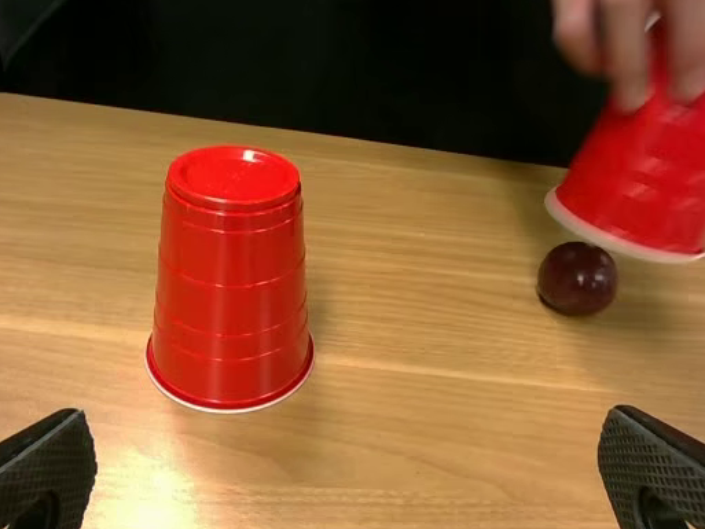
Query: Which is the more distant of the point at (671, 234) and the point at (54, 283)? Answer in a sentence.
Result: The point at (54, 283) is farther.
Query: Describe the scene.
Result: A red plastic cup stands upside down on a light wooden surface, while a hand at the upper right holds another red cup tilted above a small, dark, shiny round object. The background is black. Two dark, textured gripper fingers show at the lower left and lower right edges.
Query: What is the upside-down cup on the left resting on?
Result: The cup on the left is resting on a wooden surface.
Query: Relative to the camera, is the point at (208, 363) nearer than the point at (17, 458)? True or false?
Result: false
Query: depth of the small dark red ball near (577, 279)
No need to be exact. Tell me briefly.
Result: 0.36 m, roughly.
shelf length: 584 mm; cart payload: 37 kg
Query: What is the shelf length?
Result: 584 mm
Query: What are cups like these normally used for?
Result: Holding drinks
